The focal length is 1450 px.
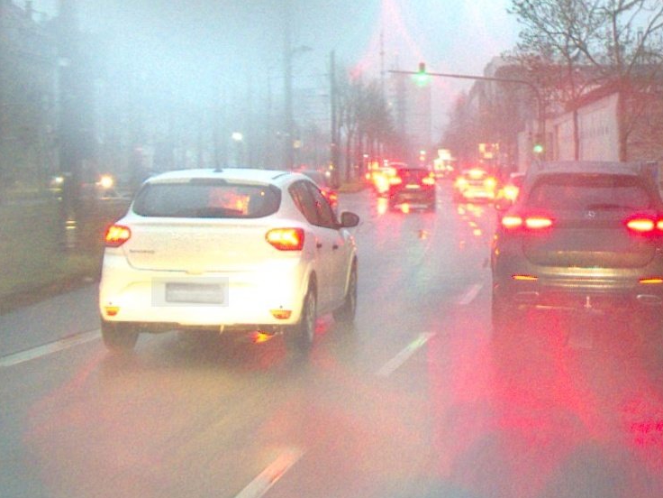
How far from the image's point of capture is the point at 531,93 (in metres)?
12.9

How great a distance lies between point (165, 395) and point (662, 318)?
4.46 metres

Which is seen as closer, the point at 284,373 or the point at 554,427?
the point at 284,373

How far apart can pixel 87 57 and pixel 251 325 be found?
1357 cm

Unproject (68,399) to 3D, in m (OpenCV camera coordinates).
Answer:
(-1.97, 1.07, 11.49)

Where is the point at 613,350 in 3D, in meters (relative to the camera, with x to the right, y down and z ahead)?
(2.52, 0.87, 12.91)

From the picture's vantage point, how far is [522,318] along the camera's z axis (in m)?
13.0

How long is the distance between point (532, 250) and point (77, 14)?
12515 mm

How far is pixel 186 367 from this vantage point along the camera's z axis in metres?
11.4

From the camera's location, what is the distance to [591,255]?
12974mm

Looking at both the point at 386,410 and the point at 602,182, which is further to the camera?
the point at 602,182

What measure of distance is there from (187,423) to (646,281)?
4230mm

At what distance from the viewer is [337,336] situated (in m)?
11.4

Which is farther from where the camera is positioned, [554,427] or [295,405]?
[554,427]

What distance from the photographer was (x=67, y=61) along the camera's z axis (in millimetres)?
23465

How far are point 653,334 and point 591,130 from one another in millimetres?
1831

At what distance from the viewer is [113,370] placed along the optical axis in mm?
11481

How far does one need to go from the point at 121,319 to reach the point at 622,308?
14.5ft

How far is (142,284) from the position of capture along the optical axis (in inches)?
449

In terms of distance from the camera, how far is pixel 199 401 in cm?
1140

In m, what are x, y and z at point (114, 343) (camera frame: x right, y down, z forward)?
(-1.63, 0.67, 11.46)
